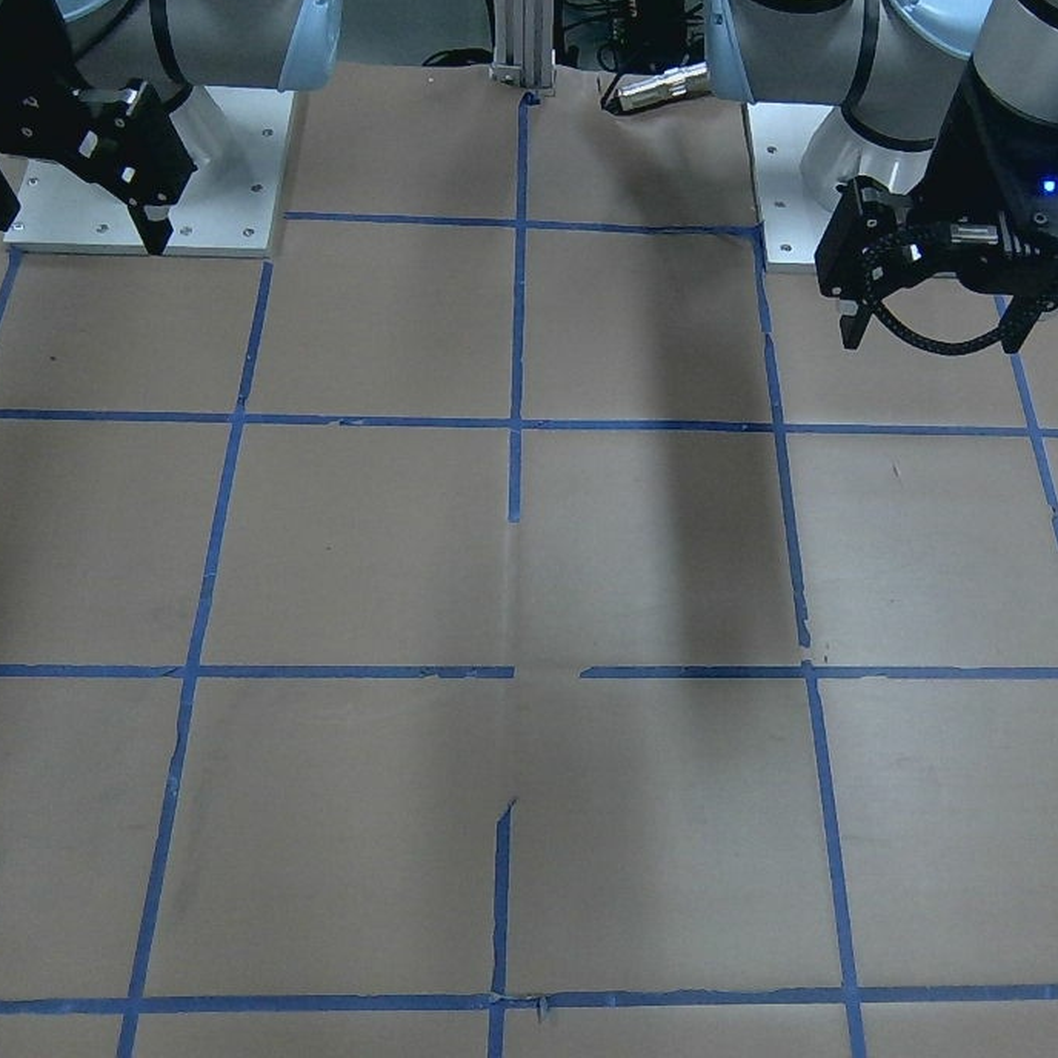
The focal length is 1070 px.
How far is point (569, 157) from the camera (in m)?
1.148
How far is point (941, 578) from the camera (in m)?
0.911
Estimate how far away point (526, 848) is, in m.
0.784
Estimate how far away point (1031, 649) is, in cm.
87.9
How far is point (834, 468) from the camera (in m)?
0.962
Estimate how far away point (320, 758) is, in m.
0.813
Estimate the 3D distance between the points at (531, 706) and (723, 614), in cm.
17.5
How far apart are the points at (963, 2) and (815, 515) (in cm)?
46.2
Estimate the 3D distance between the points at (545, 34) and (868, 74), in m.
0.371
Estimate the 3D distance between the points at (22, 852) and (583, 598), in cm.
45.2
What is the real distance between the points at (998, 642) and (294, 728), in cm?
57.2
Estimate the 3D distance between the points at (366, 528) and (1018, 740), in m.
0.558
